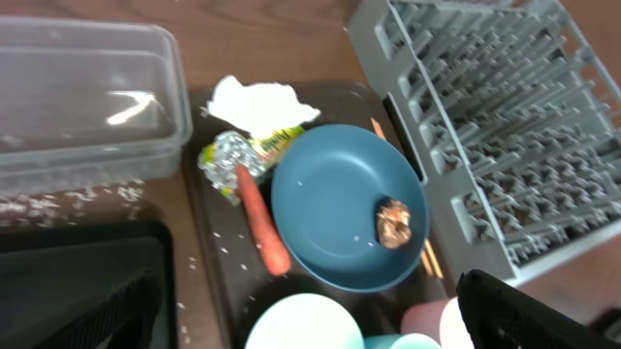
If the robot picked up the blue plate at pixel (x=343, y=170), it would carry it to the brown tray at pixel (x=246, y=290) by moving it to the left in the frame.
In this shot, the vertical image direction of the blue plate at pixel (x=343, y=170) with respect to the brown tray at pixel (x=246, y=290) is up.
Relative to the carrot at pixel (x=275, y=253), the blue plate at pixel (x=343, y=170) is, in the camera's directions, 0.082 m right, 0.089 m up and 0.100 m forward.
